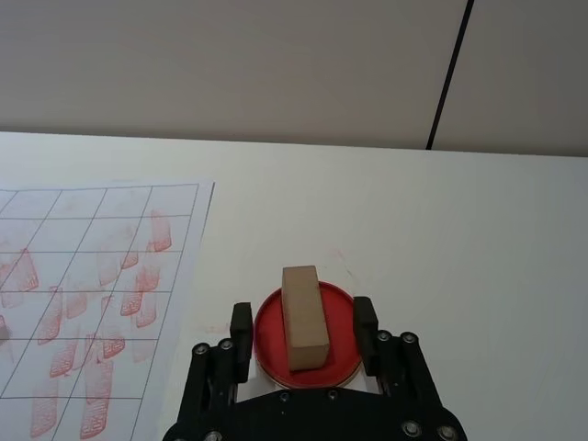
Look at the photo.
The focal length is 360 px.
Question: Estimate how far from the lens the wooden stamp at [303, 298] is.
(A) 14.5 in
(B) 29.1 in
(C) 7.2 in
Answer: (C) 7.2 in

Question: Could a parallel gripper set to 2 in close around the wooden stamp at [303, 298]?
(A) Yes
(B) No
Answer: (A) Yes

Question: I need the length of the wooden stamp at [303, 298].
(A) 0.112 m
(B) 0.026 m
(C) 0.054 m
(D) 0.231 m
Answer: (C) 0.054 m

